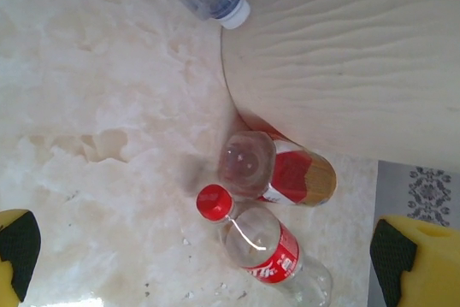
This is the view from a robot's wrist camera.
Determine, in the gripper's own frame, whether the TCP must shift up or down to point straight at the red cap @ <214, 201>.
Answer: down
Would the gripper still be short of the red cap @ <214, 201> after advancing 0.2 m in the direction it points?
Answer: no
